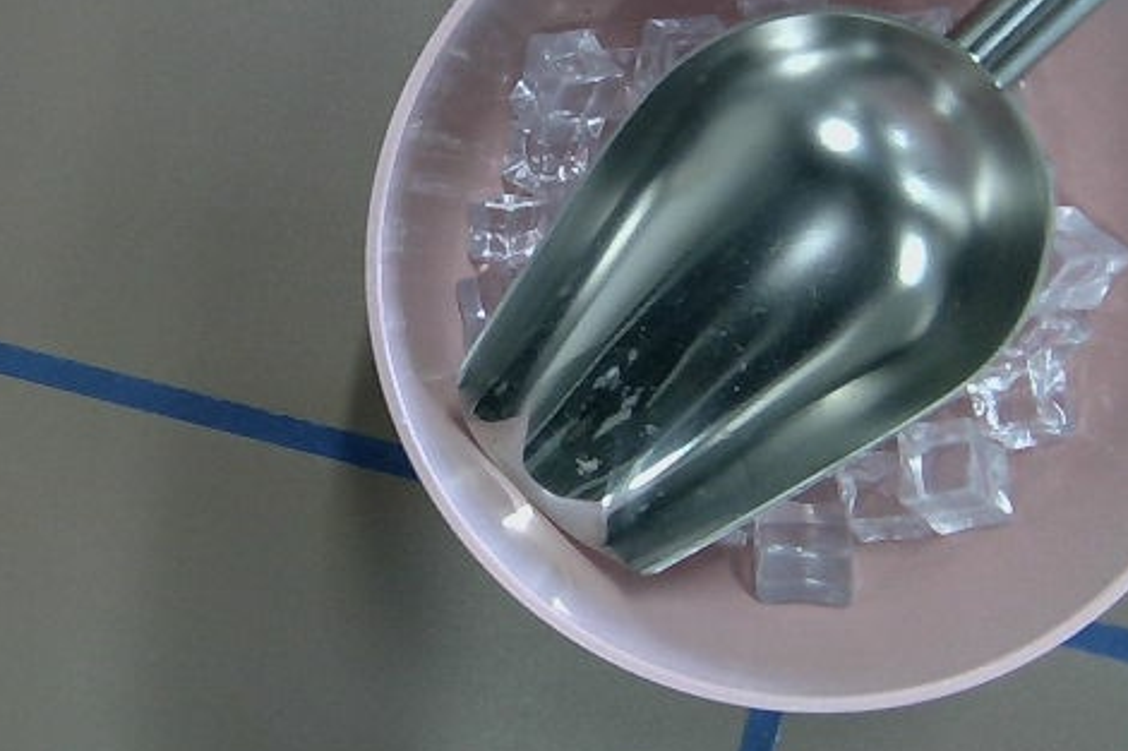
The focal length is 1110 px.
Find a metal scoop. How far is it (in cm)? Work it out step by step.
Location: (802, 241)
Edges: (771, 19), (978, 365)
Apparent size = √((978 - 771)² + (365 - 19)²) = 403 px
Physical size ≈ 9.1 cm
Distance = focal length × physical size / apparent size = 1110 × 9.1 / 403 = 25.1 cm
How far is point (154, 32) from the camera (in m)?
0.358
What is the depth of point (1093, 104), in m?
0.282
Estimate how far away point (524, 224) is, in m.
0.316
